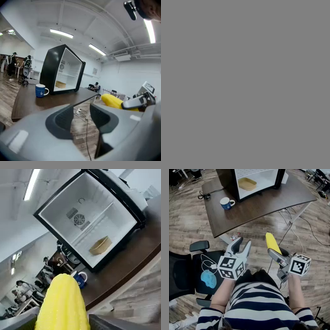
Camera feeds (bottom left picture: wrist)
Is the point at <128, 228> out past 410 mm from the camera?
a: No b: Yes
b
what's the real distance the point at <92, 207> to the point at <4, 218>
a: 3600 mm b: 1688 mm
a
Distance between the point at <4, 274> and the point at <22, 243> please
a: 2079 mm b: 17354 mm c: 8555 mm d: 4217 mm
a
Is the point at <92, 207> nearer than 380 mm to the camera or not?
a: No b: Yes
a
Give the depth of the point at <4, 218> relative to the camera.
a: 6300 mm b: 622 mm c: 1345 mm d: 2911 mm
d
